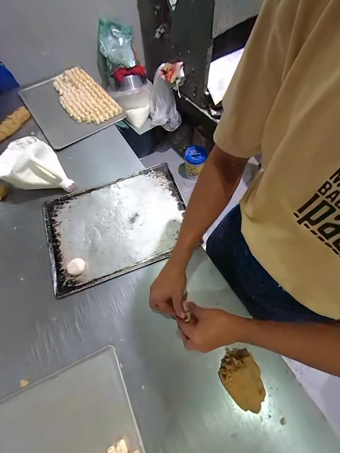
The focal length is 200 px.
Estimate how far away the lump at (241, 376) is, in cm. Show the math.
Opposite edges: (226, 350), (260, 408)
Real span ≈ 15.9 cm
Span in the image = √((260 - 226)² + (408 - 350)²) = 67 px
Distance from the camera = focal length × real span / span in the image = 200 × 15.9 / 67 = 47.5 cm
